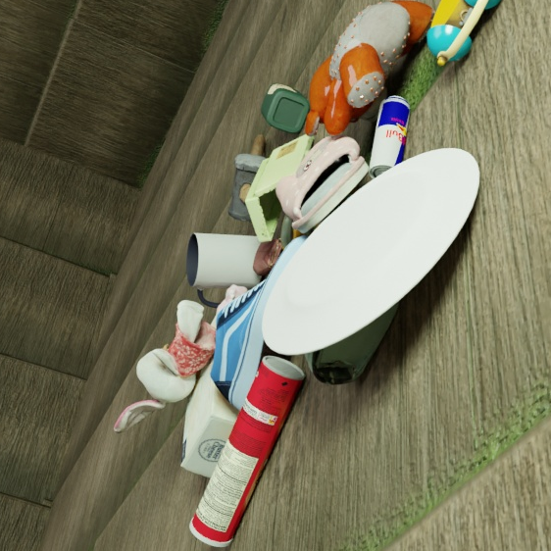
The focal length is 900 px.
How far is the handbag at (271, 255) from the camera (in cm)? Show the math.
Edge pixels: (279, 238), (257, 276)
Real size parallel to the image plane: about 5.9 cm
Apparent size = sqrt((279 - 257)^2 + (276 - 238)^2) = 44 px
Distance = focal length * real size / apparent size = 900 * 5.9 / 44 = 120.7 cm
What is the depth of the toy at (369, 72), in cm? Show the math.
Edge pixels: (409, 0), (310, 135)
Real size parallel to the image plane: about 18.7 cm
Apparent size = sqrt((409 - 310)^2 + (135 - 0)^2) = 167 px
Distance = focal length * real size / apparent size = 900 * 18.7 / 167 = 100.8 cm
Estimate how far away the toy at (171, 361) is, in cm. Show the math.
Edge pixels: (198, 303), (121, 432)
Real size parallel to the image plane: about 20.1 cm
Apparent size = sqrt((198 - 121)^2 + (432 - 303)^2) = 150 px
Distance = focal length * real size / apparent size = 900 * 20.1 / 150 = 120.6 cm
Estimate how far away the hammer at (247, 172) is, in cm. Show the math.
Edge pixels: (257, 135), (236, 219)
Real size parallel to the image plane: about 14.5 cm
Apparent size = sqrt((257 - 236)^2 + (219 - 135)^2) = 87 px
Distance = focal length * real size / apparent size = 900 * 14.5 / 87 = 150.0 cm
